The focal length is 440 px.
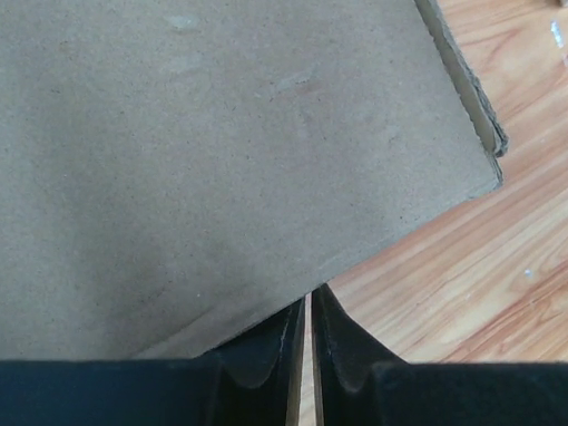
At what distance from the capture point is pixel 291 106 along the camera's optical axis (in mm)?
101

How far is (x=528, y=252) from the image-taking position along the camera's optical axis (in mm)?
204

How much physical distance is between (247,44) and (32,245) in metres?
0.06

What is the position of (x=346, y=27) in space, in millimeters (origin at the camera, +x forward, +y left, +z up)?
(105, -15, 44)

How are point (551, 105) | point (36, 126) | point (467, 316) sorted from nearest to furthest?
point (36, 126), point (467, 316), point (551, 105)

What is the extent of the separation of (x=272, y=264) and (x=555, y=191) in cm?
18.3

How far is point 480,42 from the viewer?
203 mm

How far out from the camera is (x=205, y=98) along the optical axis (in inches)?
3.89

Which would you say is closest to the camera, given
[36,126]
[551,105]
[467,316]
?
[36,126]

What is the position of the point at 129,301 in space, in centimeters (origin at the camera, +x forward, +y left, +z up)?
(9.2, 3.2, -1.9)

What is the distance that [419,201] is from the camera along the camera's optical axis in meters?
0.10

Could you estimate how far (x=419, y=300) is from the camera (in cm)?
18.3

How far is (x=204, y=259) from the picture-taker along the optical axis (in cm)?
9.5

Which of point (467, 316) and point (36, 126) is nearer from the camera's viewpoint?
point (36, 126)

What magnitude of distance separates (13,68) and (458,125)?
3.91 inches

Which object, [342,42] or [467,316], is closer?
[342,42]

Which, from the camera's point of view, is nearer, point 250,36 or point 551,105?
point 250,36

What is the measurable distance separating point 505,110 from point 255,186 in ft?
0.53

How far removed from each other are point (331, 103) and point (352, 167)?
1.6 centimetres

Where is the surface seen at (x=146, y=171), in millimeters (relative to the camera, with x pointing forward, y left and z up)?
(95, 29, 9)

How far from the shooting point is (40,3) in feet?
0.31

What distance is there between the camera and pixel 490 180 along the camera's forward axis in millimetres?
104

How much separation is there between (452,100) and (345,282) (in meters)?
0.09
